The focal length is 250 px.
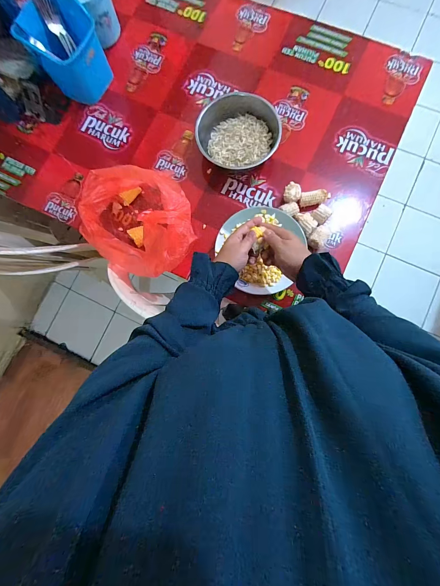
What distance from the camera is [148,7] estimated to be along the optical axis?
70.9cm

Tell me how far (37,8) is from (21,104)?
0.21 meters

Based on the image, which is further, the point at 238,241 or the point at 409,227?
the point at 409,227

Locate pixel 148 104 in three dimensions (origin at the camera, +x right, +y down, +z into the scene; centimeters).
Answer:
(-19.7, -51.8, 68.6)

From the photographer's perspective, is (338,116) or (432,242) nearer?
(338,116)

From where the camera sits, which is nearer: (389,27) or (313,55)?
(313,55)

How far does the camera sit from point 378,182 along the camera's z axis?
629mm

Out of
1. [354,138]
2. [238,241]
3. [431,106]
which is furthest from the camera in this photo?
[431,106]

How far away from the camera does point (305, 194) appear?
608 millimetres

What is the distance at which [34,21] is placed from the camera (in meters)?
0.57

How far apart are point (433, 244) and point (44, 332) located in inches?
83.48

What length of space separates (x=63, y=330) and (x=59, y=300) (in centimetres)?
16.5

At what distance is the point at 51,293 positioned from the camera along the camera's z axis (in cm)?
139.3

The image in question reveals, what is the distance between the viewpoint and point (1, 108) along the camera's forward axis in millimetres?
665

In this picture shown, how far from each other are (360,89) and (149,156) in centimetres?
58.2

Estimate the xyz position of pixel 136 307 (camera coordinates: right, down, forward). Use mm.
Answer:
(-179, 29, 535)

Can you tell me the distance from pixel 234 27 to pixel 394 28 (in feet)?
4.92

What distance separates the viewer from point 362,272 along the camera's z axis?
4.567 feet

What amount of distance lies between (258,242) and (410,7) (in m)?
2.14

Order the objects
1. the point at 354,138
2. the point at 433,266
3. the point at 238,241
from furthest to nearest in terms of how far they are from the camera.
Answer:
the point at 433,266, the point at 354,138, the point at 238,241

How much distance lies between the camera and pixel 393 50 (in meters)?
0.67

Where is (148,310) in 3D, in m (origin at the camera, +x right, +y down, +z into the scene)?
(-0.153, 0.037, 0.539)

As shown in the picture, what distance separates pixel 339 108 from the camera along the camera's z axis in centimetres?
65.6
